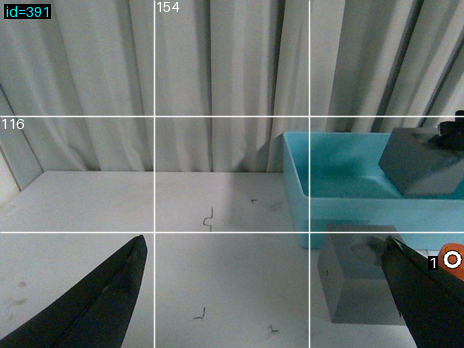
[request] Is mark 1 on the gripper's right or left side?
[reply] Right
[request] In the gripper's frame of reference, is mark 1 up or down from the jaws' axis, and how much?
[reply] Down 17.5 cm
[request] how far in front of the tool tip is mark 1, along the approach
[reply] 15.9 cm
